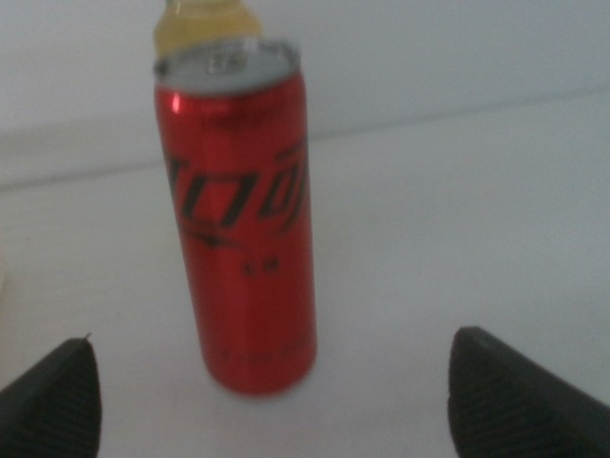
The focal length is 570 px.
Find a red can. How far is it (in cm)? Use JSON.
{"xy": [231, 97], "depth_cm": 18.6}
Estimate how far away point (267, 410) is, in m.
0.262
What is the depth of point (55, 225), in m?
0.416
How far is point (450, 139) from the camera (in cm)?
48.6
